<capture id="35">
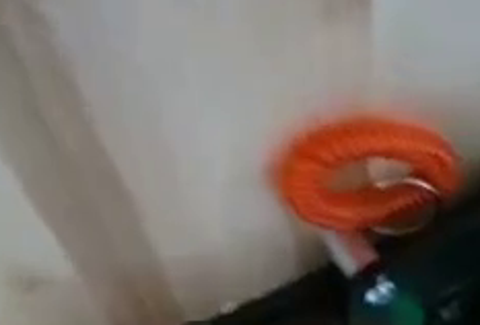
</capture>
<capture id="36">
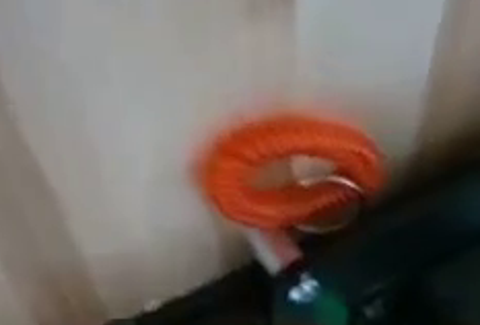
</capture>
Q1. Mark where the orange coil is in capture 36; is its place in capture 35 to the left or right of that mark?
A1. right

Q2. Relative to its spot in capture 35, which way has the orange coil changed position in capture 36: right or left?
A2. left

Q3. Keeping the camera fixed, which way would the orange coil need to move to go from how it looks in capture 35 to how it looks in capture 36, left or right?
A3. left

